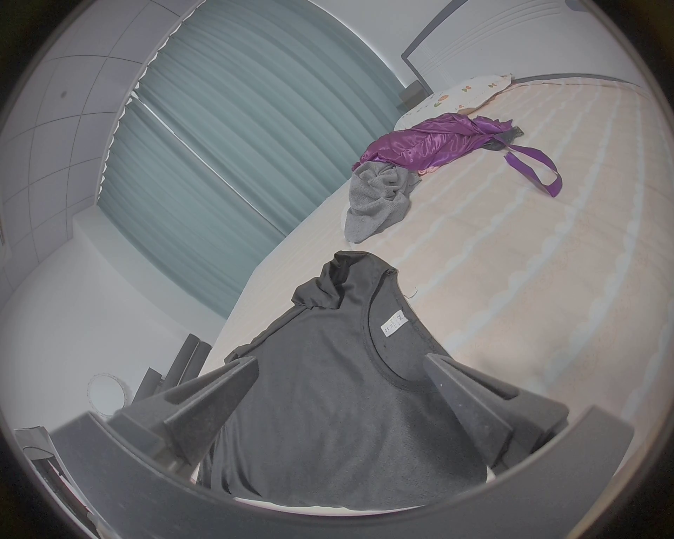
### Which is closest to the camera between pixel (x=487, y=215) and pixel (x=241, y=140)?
pixel (x=487, y=215)

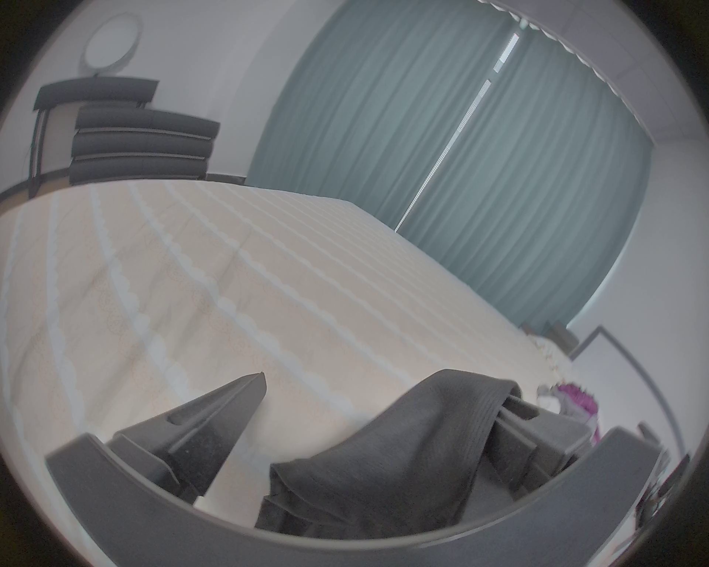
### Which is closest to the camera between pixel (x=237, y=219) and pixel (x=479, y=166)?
pixel (x=237, y=219)

